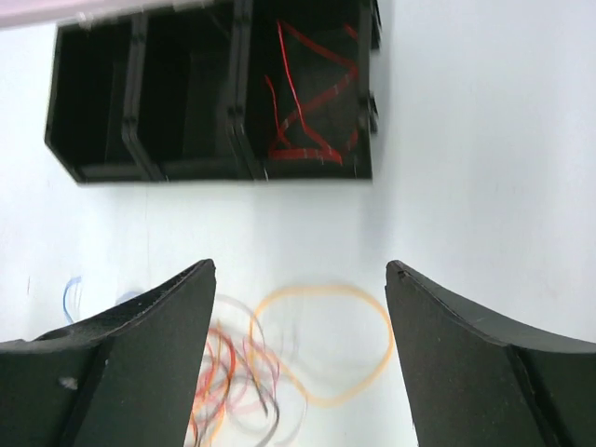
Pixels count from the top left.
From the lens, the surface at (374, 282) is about 36 centimetres away.
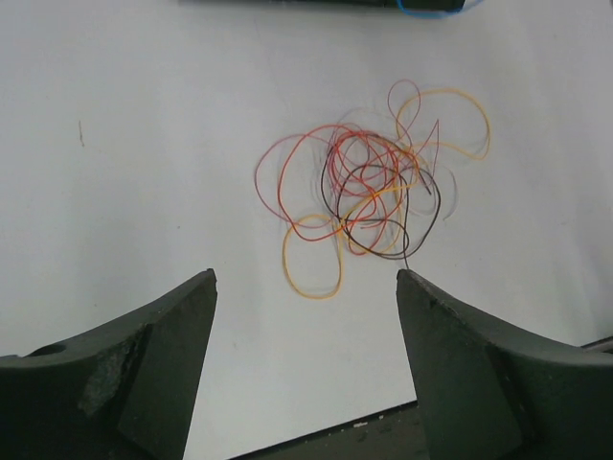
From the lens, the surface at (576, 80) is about 60 centimetres away.
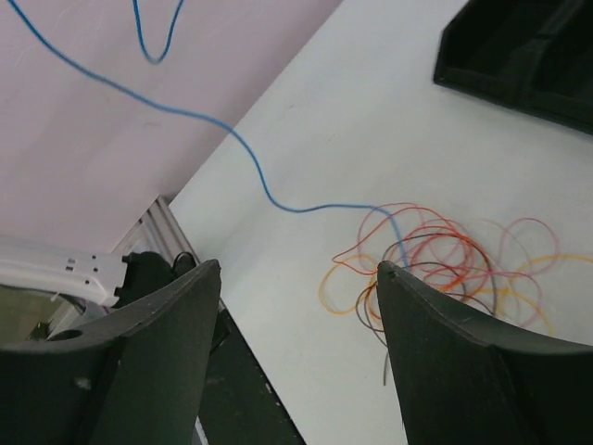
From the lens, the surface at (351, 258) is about 49 centimetres away.
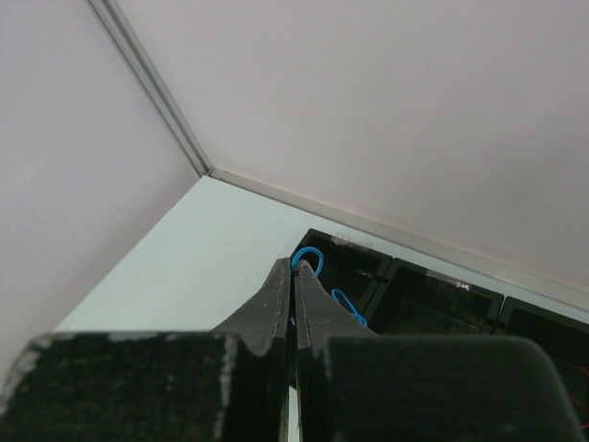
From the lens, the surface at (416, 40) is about 33 centimetres away.
